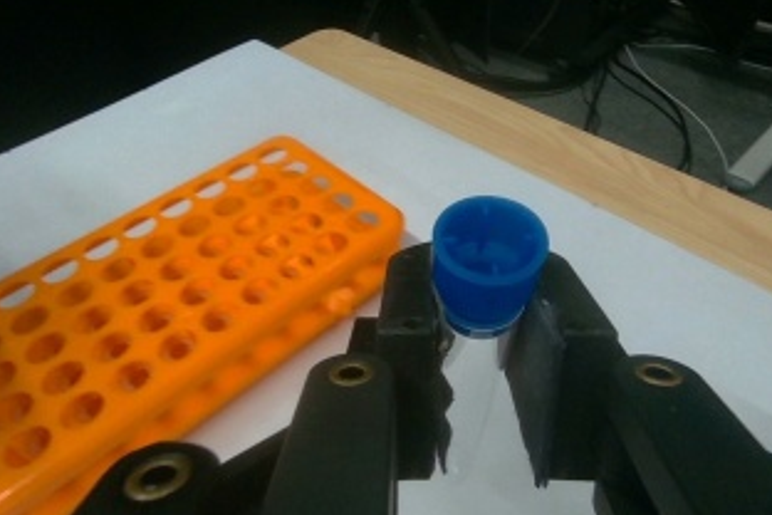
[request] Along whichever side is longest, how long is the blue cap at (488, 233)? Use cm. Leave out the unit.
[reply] 2.2
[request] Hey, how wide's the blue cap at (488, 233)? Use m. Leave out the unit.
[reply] 0.016
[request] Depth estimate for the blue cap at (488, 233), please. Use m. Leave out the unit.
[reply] 0.086
